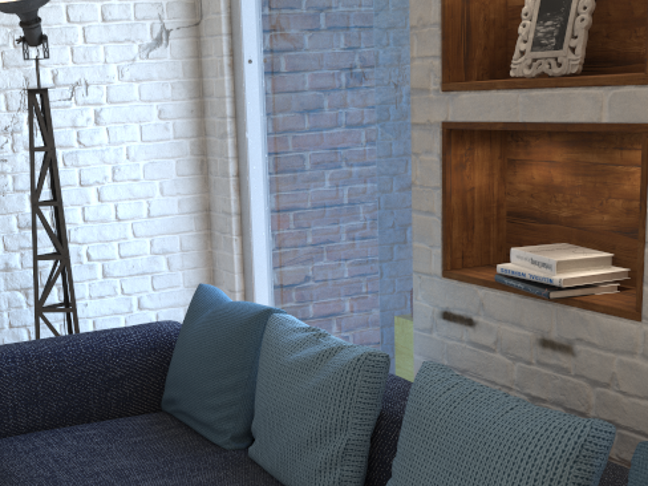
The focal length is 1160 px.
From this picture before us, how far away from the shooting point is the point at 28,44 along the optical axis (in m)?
3.95

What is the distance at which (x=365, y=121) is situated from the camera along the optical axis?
3.72 meters

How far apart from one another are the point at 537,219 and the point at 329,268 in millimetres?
1279

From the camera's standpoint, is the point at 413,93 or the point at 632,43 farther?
the point at 413,93

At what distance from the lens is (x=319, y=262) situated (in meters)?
4.09

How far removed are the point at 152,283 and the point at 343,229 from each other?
1044 millimetres

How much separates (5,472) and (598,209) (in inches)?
64.6

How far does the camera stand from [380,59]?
142 inches

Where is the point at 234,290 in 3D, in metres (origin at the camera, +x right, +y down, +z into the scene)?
(-0.35, 0.18, 4.54)

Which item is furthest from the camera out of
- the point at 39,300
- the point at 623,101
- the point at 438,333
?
the point at 39,300

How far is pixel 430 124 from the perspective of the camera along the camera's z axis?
2.89 metres

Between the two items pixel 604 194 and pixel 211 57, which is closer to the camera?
pixel 604 194

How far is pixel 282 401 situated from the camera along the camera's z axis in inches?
110

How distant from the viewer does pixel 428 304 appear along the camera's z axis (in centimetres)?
297

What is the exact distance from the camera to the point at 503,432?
2068 mm

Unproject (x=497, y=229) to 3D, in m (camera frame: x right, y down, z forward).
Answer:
(0.42, -0.03, 2.94)

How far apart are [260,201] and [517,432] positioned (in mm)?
2515

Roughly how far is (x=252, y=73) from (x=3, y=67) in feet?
3.01

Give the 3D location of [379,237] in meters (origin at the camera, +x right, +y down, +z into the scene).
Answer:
(0.17, -0.01, 3.70)

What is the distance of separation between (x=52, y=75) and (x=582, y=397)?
8.58ft

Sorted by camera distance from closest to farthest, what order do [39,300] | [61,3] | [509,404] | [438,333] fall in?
1. [509,404]
2. [438,333]
3. [39,300]
4. [61,3]

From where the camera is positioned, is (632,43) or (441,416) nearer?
(441,416)

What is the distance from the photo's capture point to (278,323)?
3007mm
